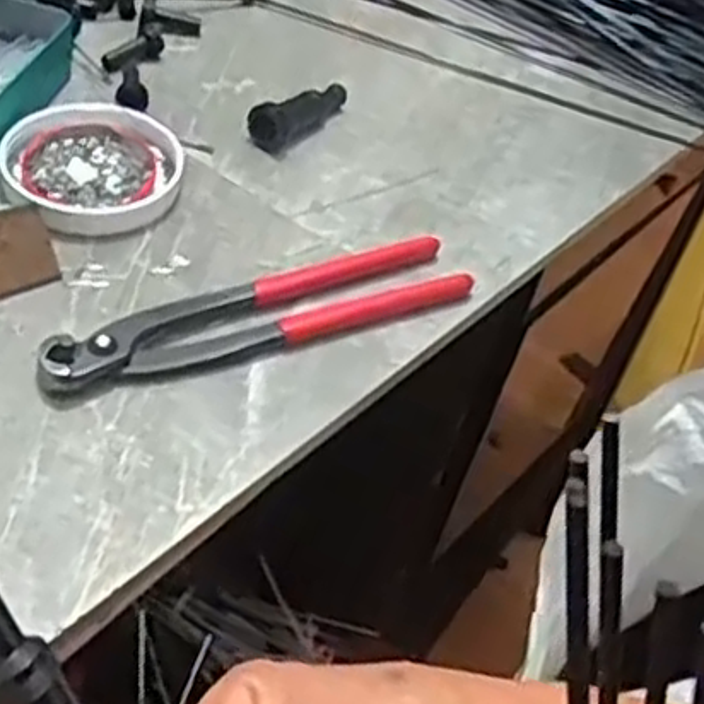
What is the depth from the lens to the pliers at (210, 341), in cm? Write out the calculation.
Edge pixels: (40, 388), (465, 273)
Real span across the view ~ 19.1 cm
Span in the image = sqrt((465 - 40)**2 + (388 - 273)**2) = 440 px
Focal length ~ 1050 px
Depth = focal length * real span / span in the image = 1050 * 19.1 / 440 = 45.6 cm
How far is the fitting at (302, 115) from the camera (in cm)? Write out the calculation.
Edge pixels: (246, 129), (346, 101)
Real span across the view ~ 5.6 cm
Span in the image = sqrt((346 - 246)**2 + (129 - 101)**2) = 104 px
Depth = focal length * real span / span in the image = 1050 * 5.6 / 104 = 56.5 cm
